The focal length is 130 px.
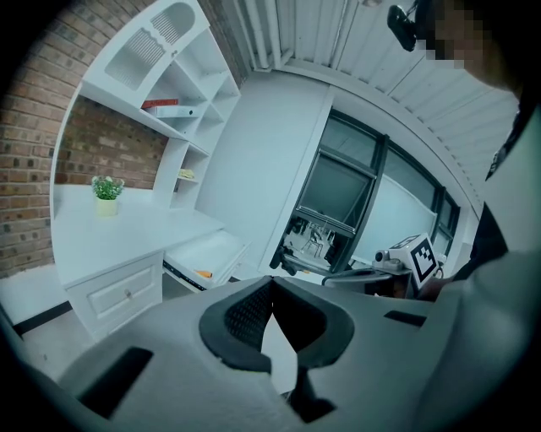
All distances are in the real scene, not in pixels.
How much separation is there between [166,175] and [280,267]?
4.594ft

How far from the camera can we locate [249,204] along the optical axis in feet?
4.168

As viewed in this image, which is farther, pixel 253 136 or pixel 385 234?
pixel 385 234

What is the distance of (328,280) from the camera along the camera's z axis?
17.0 cm

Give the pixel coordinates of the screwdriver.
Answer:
[204,274]

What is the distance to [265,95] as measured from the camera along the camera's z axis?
1.168 m

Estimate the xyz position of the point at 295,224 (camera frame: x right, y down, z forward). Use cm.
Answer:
(33.5, 13.6, 165.1)

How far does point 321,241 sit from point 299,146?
4.110 ft

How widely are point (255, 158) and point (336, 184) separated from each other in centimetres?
108.2

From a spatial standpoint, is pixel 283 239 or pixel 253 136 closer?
pixel 253 136

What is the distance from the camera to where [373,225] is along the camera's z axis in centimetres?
144.6

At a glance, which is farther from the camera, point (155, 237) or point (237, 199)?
point (237, 199)

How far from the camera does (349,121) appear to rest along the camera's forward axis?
143.9 centimetres

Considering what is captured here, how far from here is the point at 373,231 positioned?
145.3cm

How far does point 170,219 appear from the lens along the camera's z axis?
0.665 metres

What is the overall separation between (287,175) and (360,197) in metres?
1.127

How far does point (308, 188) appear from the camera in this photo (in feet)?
5.210

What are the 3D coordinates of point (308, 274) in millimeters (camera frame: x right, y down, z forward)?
(483, 774, 1492)
